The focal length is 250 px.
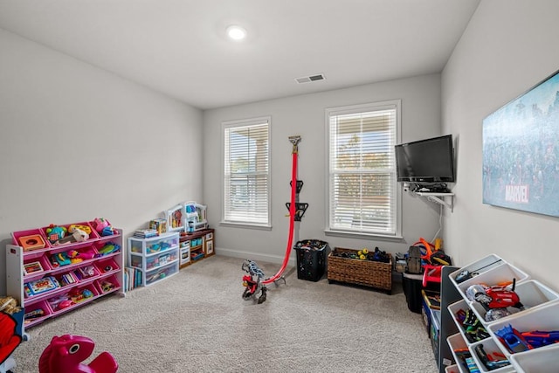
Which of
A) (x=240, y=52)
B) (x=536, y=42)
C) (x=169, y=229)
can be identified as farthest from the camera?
(x=169, y=229)

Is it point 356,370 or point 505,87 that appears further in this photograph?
point 356,370

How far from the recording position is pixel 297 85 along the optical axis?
3.46m

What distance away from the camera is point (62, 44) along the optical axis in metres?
2.47

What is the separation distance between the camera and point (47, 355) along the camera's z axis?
48.7 inches

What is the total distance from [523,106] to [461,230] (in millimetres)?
1354

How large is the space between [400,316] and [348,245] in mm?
1206

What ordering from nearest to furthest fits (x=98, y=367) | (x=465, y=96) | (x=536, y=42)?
(x=536, y=42)
(x=98, y=367)
(x=465, y=96)

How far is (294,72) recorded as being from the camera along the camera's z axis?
3076 millimetres

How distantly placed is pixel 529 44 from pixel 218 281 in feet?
11.5

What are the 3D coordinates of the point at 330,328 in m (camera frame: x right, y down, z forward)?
(0.46, 1.29, 2.24)

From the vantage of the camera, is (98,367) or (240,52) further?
(240,52)

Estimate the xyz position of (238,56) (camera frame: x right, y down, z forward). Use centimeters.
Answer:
(-45, -142, 268)

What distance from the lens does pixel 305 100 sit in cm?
379

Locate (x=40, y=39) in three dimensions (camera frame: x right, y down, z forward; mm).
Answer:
(-2310, -1419, 2381)

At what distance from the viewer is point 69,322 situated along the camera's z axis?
7.57ft

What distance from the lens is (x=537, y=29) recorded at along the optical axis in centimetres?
114

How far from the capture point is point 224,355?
1898 millimetres

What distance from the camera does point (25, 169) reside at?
2.36 metres

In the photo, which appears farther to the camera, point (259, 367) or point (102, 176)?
point (102, 176)

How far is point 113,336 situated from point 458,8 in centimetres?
390

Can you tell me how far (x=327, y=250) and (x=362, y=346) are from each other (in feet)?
5.42

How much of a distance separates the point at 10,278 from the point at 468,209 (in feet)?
13.1
